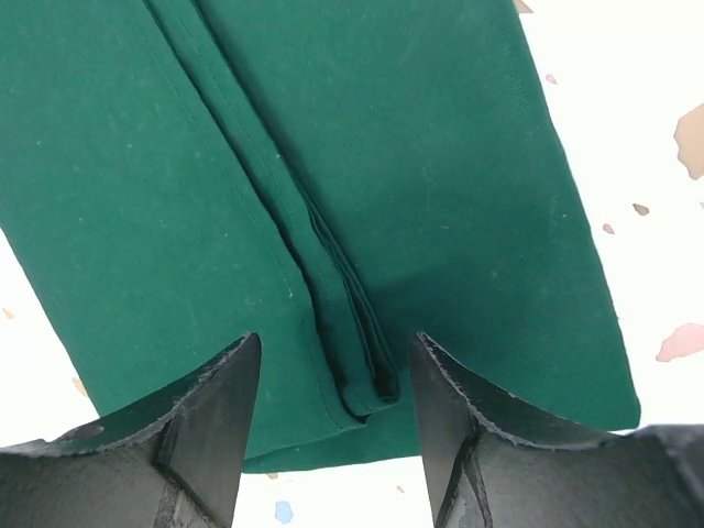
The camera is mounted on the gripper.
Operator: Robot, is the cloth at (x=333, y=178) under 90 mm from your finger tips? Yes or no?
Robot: Yes.
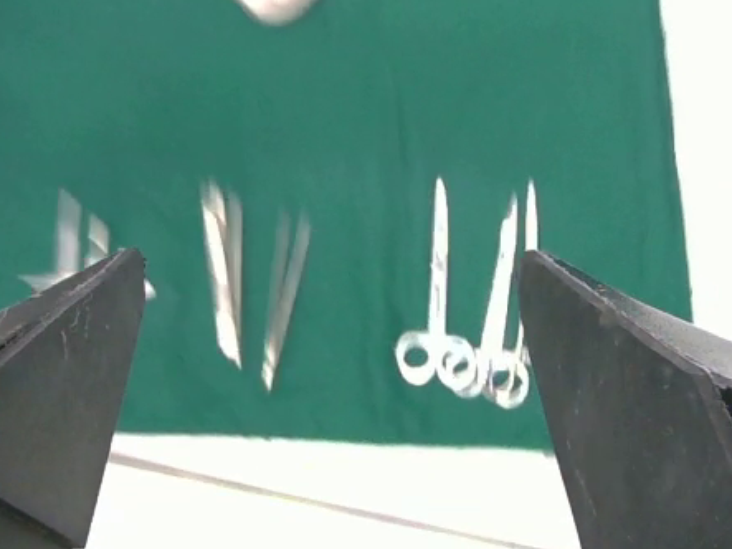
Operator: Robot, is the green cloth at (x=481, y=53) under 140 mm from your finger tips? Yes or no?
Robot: No.
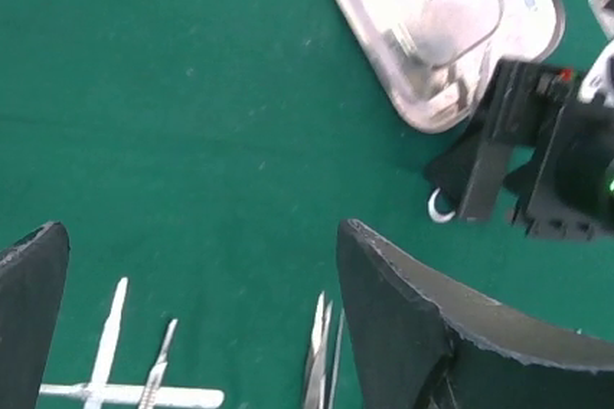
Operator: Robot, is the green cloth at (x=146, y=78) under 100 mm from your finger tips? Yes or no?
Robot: No.
